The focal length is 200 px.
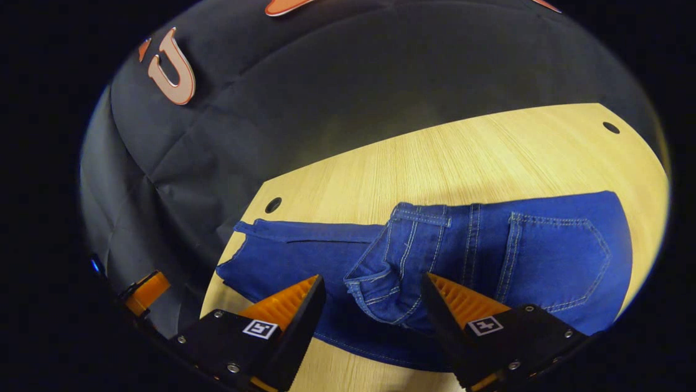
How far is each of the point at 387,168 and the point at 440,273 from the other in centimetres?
24.1

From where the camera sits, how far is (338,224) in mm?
299

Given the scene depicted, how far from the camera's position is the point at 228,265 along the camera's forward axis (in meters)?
0.352

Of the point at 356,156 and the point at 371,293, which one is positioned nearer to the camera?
the point at 371,293

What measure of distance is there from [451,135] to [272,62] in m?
0.367

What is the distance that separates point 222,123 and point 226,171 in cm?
18.2

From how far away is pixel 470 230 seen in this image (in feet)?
0.490

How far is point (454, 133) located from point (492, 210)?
9.39 inches

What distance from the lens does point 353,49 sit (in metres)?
0.238

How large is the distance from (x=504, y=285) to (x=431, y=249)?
0.257 feet

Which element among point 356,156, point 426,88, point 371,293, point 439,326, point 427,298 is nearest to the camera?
point 439,326

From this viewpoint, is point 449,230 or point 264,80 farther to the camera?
point 264,80

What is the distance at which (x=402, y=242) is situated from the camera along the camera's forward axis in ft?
0.605

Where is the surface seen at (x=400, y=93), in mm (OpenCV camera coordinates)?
(90, -210, 306)

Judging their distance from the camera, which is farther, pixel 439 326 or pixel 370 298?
pixel 370 298

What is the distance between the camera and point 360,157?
41.5 centimetres

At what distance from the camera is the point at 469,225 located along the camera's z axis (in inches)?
6.01

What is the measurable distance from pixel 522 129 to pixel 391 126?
0.869 ft

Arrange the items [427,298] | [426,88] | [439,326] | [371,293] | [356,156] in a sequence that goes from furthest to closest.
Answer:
1. [356,156]
2. [426,88]
3. [371,293]
4. [427,298]
5. [439,326]

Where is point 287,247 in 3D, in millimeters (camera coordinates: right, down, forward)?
(-105, 99, 320)

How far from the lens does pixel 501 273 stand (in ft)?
0.359

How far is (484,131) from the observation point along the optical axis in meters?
0.282

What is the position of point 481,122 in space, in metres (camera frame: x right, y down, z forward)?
(0.257, -0.165, 0.301)
